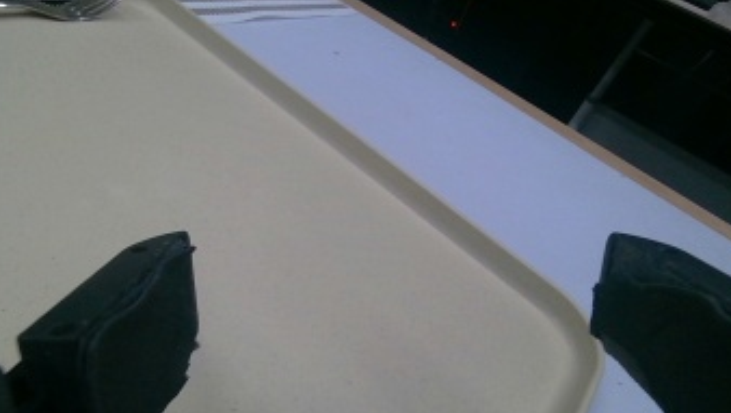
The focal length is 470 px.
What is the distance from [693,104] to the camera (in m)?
1.450

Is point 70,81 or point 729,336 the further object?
point 70,81

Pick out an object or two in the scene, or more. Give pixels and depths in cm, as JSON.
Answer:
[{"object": "fork", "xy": [81, 3], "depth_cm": 29.7}]

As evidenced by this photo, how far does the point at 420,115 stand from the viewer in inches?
13.86

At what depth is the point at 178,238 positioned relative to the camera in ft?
0.279

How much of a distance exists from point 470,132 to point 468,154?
0.034 meters

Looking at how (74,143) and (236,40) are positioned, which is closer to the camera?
(74,143)

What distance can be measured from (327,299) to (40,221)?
111mm

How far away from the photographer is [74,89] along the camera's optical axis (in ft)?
0.764

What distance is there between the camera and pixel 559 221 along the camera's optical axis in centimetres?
30.3

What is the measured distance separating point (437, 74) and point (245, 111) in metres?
0.218

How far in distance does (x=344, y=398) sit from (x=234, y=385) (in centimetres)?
3.7

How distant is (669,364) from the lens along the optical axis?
0.248 feet

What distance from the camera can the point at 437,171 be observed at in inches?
11.76

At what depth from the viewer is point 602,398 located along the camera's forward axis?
0.198m

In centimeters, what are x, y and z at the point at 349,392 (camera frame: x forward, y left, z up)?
(16.0, 0.6, -6.4)

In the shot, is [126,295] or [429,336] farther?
[429,336]

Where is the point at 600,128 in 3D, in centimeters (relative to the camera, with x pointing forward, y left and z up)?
(160.9, -79.1, 26.2)
